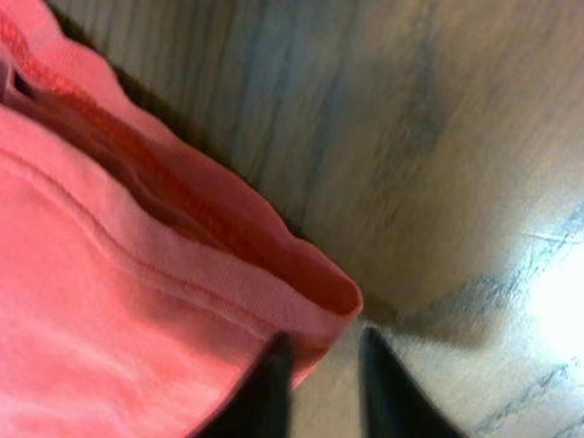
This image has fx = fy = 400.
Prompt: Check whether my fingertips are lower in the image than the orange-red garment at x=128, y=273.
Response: yes

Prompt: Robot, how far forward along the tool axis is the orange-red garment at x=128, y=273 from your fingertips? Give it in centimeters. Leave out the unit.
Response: 1.4

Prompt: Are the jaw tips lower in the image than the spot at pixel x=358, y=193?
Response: yes

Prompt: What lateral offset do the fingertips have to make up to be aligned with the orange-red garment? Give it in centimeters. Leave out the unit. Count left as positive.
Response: 5.0

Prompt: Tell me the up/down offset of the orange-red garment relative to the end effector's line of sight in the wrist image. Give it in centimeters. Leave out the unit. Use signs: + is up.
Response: 1.6

